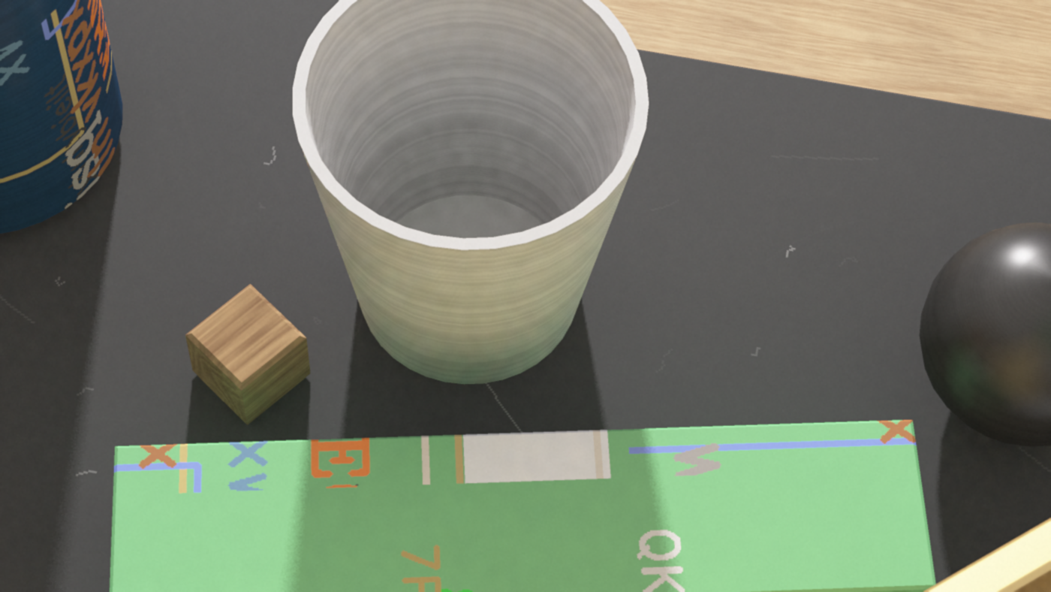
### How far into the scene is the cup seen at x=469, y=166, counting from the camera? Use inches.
25.7 inches

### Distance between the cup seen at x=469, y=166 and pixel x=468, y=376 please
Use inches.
2.3 inches

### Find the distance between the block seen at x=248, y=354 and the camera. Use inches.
24.2 inches

